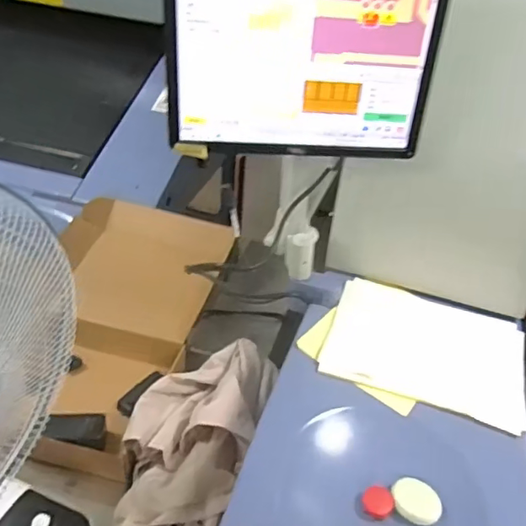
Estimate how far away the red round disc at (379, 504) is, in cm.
68.5
